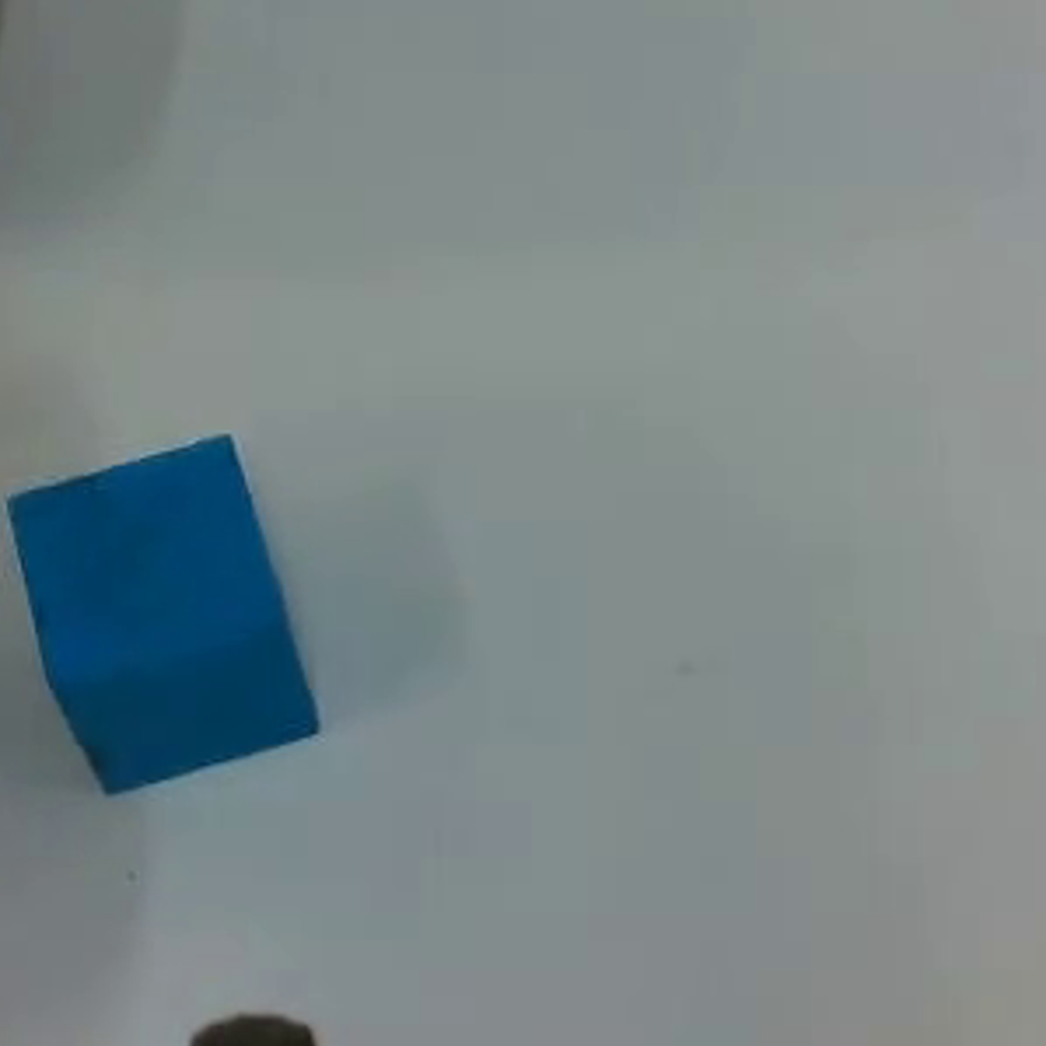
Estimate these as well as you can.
Does a 1 inch opening suffice to grasp the blue cube across its width?
=> no
